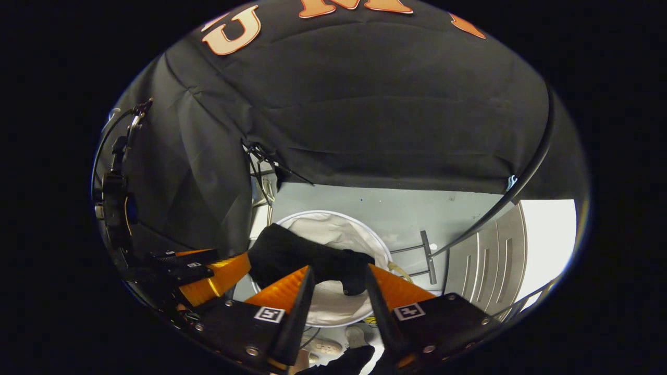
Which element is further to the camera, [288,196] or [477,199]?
[288,196]

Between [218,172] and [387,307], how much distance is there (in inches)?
42.40

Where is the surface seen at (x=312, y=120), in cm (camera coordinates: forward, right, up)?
(75.1, -11.0, 39.8)

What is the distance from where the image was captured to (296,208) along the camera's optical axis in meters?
1.35

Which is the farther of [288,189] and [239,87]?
[288,189]

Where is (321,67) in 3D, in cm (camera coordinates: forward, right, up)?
(46.1, -5.1, 52.9)

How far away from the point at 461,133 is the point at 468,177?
0.43 meters

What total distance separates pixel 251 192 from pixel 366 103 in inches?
41.20

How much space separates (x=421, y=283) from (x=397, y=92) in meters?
1.12

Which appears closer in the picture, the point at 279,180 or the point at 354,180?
the point at 354,180

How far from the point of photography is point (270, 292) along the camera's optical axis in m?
0.09

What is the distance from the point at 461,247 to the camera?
1.836ft

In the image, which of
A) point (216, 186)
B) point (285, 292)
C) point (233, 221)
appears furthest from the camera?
point (233, 221)

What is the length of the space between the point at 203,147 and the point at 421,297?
1.05 m

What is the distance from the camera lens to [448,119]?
53.7cm

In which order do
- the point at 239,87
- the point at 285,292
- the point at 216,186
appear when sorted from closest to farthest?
the point at 285,292 < the point at 239,87 < the point at 216,186

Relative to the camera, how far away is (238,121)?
760 mm

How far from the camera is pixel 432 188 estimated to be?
1019mm

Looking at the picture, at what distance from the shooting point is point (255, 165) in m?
1.14

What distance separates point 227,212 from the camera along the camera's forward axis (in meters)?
1.02

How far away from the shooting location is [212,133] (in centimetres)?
68.2

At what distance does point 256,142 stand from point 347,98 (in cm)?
64.6

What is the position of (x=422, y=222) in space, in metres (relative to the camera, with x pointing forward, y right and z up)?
(0.977, 0.580, -0.231)
